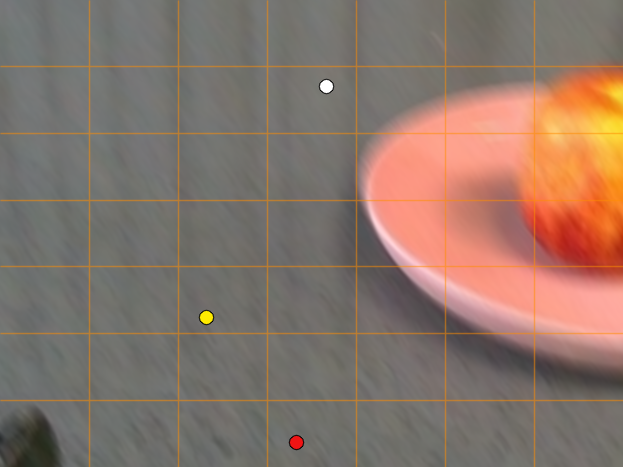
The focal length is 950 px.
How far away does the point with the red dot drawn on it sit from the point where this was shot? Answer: Close to 10.6 inches.
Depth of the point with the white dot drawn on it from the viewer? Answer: I'd estimate 20.5 inches.
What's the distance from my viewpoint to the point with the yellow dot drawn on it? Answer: Approximately 12.8 inches.
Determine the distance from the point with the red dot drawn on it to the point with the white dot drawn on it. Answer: Looks like 11.4 inches.
